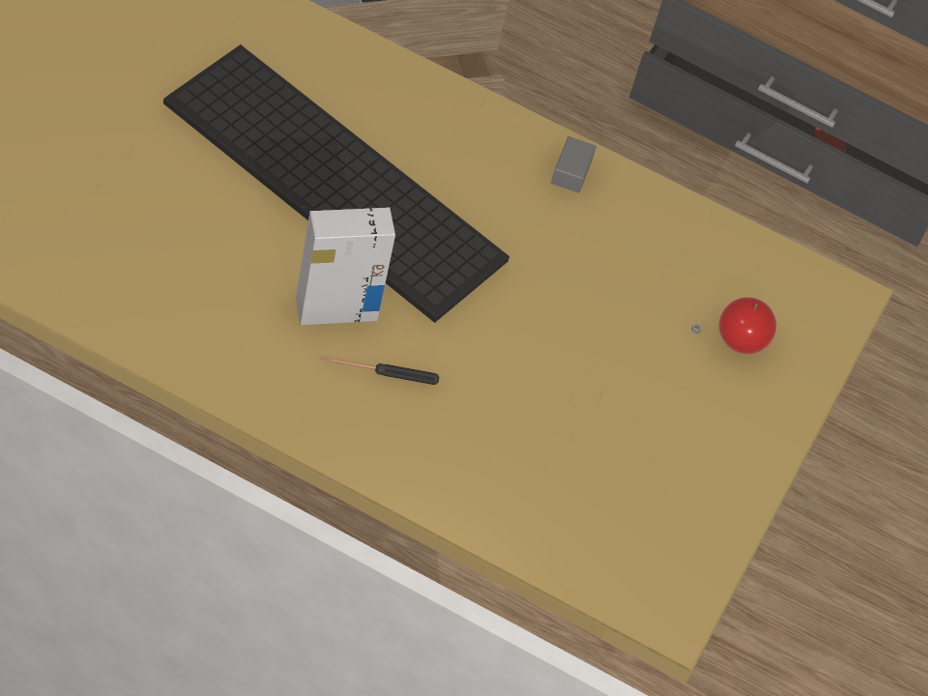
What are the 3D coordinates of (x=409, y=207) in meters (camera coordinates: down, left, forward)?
(-0.164, 0.064, 2.826)

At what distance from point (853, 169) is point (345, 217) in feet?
5.255

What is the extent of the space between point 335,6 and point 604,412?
1280 mm

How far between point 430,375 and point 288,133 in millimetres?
369

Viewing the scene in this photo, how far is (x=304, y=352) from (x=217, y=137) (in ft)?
1.013

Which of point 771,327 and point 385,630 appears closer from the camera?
point 385,630

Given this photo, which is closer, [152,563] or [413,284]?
[152,563]

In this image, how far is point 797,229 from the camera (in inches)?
160.14

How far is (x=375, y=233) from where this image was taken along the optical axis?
261.4cm

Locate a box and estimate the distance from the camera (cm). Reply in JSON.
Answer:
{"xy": [344, 265], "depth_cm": 264.7}

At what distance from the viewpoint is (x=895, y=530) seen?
3.745m

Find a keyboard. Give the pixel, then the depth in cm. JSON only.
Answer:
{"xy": [334, 176], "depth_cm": 283.6}

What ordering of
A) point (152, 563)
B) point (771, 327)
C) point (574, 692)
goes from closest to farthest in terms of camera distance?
1. point (574, 692)
2. point (152, 563)
3. point (771, 327)

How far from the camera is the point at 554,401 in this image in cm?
271.9

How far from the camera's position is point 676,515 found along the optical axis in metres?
2.656

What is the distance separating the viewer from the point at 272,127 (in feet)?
9.399

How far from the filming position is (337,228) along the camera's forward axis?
261.0 cm

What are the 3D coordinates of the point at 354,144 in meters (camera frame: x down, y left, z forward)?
(-0.240, 0.130, 2.869)

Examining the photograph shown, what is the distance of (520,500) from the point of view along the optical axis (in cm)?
263.6
